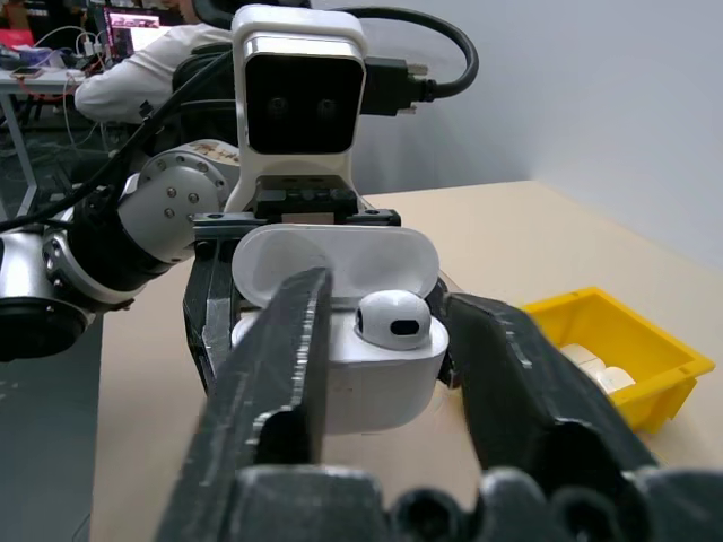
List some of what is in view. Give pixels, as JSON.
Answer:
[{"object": "person", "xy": [148, 57]}]

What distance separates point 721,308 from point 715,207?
149mm

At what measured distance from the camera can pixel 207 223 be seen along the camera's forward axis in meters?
0.15

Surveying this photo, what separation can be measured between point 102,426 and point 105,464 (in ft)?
0.11

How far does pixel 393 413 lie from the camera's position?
0.367 ft

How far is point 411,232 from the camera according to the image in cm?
11.8

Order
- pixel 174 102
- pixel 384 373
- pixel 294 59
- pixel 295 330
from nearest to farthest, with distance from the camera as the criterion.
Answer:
pixel 295 330, pixel 384 373, pixel 294 59, pixel 174 102

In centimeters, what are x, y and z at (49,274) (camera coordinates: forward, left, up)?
(25.2, 17.5, -0.2)

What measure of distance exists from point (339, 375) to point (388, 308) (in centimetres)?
1.9

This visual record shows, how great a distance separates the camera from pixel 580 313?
400 millimetres

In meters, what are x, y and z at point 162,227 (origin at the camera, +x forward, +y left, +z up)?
(0.240, 0.105, 0.024)

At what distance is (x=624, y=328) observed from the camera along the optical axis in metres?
0.38

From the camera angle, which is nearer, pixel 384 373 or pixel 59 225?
pixel 384 373

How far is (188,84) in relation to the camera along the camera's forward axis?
0.20 metres

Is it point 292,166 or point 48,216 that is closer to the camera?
point 292,166

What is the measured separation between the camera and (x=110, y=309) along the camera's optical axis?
0.28 metres

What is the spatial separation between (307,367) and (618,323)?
403mm

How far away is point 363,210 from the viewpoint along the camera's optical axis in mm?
164
